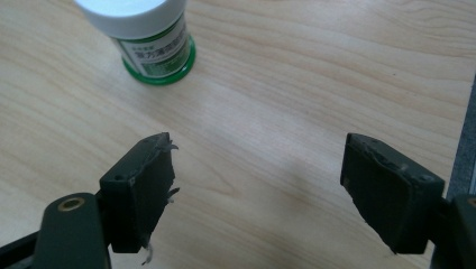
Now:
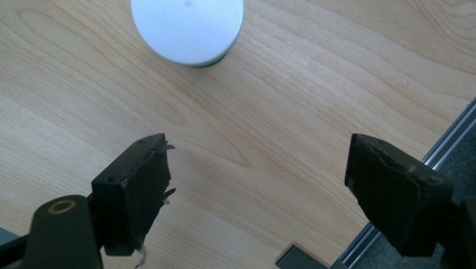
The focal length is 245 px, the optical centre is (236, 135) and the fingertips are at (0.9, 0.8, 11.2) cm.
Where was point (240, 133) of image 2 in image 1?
[219, 153]
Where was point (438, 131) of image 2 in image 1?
[457, 119]
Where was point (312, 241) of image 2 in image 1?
out of view
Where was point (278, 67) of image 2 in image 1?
[247, 75]
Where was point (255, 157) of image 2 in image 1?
[242, 181]
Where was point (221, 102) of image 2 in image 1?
[191, 119]
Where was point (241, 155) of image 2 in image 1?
[224, 180]
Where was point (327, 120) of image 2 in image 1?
[319, 123]
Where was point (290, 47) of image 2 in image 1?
[253, 54]
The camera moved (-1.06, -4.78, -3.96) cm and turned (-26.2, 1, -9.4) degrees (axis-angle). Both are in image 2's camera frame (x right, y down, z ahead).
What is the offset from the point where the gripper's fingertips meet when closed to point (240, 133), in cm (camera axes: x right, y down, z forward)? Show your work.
In image 1: (219, 153)
Lens distortion: small
Without the rotation = (219, 153) rotated by (26.2, -1, 9.4) degrees = (220, 33)
Parallax in y = 33 - 133 = -100 px
Pixels from centre = 33 - 135 = -102 px
Depth = (focal length · move down - pixels from centre · move ahead) / parallax = (245 · (-4.78) - (-102) · (-3.96)) / (-100) = (-1171.1 - 403.92) / (-100) = -1575.02 / (-100) = 15.8 cm
Right of the camera = (x - centre x) · depth / focal length = (240 - 236) · 15.8 / 245 = 0.3 cm
Down from the camera = (y - centre y) · depth / focal length = (133 - 135) · 15.8 / 245 = -0.1 cm
From the fingertips = (right, down, depth) - fingertips = (0.3, -0.1, 15.8) - (0.9, 0.8, 11.2) = (-0.6, -0.9, 4.6) cm
Between the fingers? no
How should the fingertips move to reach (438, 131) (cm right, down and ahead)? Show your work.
In image 1: (457, 119)
Lens distortion: small
Without the rotation = (457, 119) rotated by (26.2, -1, 9.4) degrees = (482, 39)
Parallax in y = 39 - 131 = -92 px
Pixels from centre = 39 - 135 = -96 px
Depth = (focal length · move down - pixels from centre · move ahead) / parallax = (245 · (-4.78) - (-96) · (-3.96)) / (-92) = (-1171.1 - 380.16) / (-92) = -1551.26 / (-92) = 16.9 cm
Right of the camera ≈ 14.1 cm
Down from the camera ≈ -0.2 cm
From the fingertips = (right, down, depth) - fingertips = (14.1, -0.2, 16.9) - (0.9, 0.8, 11.2) = (13.2, -1.0, 5.7) cm
Between the fingers? no
